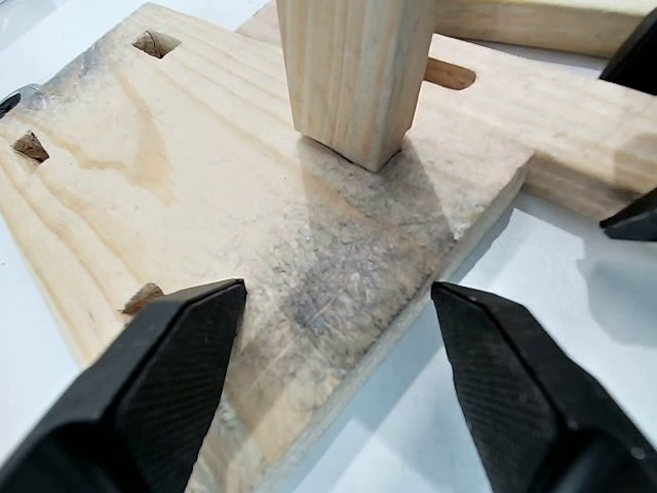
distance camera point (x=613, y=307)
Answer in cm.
about 10 centimetres
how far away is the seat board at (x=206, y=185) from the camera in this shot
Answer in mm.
about 123 millimetres
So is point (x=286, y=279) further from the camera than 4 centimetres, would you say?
yes
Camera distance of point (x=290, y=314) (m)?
about 0.09 metres
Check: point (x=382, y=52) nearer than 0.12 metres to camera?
yes
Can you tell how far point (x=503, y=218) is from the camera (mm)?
about 123 millimetres
